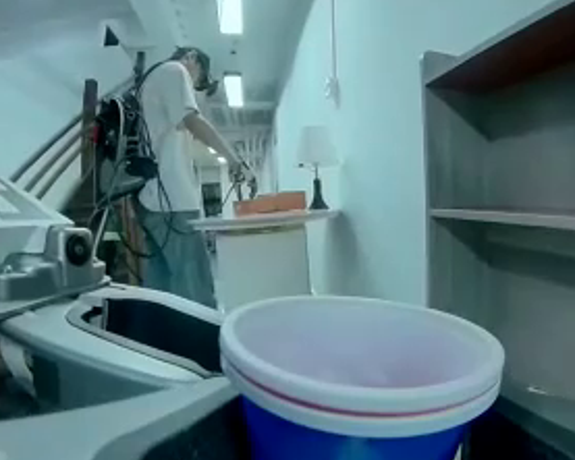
**Question:** Find which of pixel 206,390 and pixel 173,40 lies farther from the camera.
**Answer:** Pixel 173,40

**Question:** Taking pixel 549,249 as the reference, how far behind it is pixel 148,13 in depth?
**Answer:** 201.1 centimeters

**Question:** Would you say pixel 111,289 is behind pixel 561,108, depth-wise, from the camera's view?
**Answer:** No

**Question:** Tell me the distance between the camera and pixel 397,125.
**Answer:** 84.5 centimeters

**Question:** Measure pixel 111,289 to pixel 173,40, straight line.
**Answer:** 338.1 centimeters

